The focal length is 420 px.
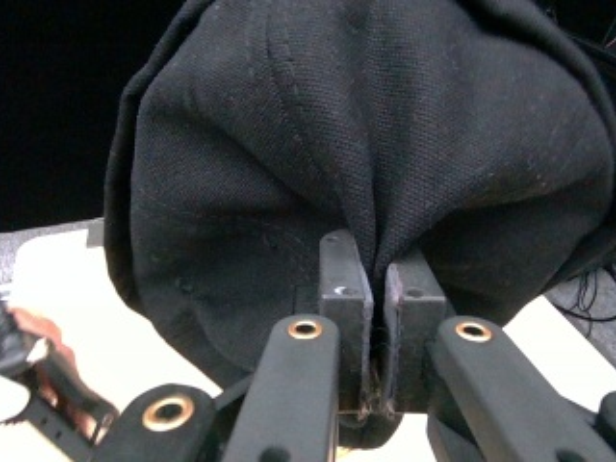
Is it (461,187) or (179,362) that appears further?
(179,362)

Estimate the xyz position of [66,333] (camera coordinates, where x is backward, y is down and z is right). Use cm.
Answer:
(-43.8, 10.6, -24.8)

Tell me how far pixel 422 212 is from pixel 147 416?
0.189ft

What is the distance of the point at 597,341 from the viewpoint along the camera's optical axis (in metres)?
1.33

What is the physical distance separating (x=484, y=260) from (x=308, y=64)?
0.07 m

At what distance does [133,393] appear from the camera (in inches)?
15.58

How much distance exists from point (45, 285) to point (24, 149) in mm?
708

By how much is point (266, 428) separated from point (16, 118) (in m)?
1.16

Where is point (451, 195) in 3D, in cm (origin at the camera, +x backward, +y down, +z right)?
(-8.0, -0.7, 2.8)

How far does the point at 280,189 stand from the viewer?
0.339 ft

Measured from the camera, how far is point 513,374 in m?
0.06

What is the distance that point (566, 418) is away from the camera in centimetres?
5.0

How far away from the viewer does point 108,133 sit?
1.06 m

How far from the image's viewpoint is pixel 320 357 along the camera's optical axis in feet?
0.20

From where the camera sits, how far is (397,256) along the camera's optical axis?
8.5cm

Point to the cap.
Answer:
(368, 126)

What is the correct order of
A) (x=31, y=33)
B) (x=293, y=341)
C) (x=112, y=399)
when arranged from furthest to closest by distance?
(x=31, y=33)
(x=112, y=399)
(x=293, y=341)

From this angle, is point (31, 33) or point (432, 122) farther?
point (31, 33)
